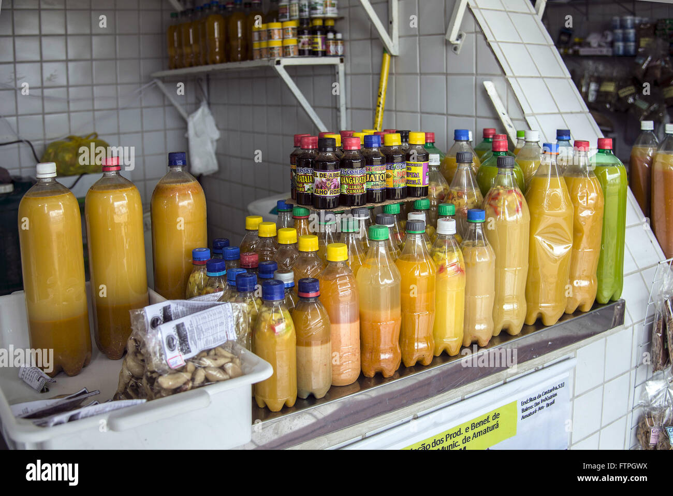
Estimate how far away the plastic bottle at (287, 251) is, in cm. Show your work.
Edge pixels: (287, 227), (286, 269)
True span ≈ 9.6 cm
Span in pixels = √((287 − 286)² + (269 − 227)²) = 42 px
Focal length ≈ 600 px
Distance from the camera = focal length × true span / span in pixels = 600 × 9.6 / 42 = 137.1 cm
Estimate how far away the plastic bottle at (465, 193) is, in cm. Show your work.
Edge pixels: (464, 150), (462, 236)
True span ≈ 23.1 cm
Span in pixels = √((464 − 462)² + (236 − 150)²) = 86 px
Distance from the camera = focal length × true span / span in pixels = 600 × 23.1 / 86 = 161.2 cm
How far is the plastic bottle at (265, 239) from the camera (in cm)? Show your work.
Edge pixels: (270, 221), (263, 261)
True span ≈ 9.7 cm
Span in pixels = √((270 − 263)² + (261 − 221)²) = 41 px
Distance from the camera = focal length × true span / span in pixels = 600 × 9.7 / 41 = 142.0 cm
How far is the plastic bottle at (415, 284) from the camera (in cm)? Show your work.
Edge pixels: (414, 219), (421, 364)
True span ≈ 33.5 cm
Span in pixels = √((421 − 414)² + (364 − 219)²) = 145 px
Distance from the camera = focal length × true span / span in pixels = 600 × 33.5 / 145 = 138.6 cm
